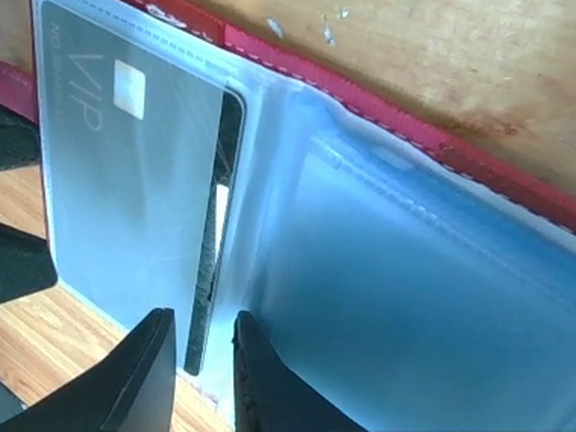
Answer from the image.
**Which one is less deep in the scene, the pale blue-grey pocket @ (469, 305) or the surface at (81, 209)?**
The pale blue-grey pocket @ (469, 305), I think.

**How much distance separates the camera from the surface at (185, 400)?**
I'd estimate 19.2cm.

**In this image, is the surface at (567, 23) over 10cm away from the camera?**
no

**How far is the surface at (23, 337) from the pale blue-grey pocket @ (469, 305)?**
Approximately 20.8cm.

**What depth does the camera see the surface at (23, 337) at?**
About 25.4cm from the camera.

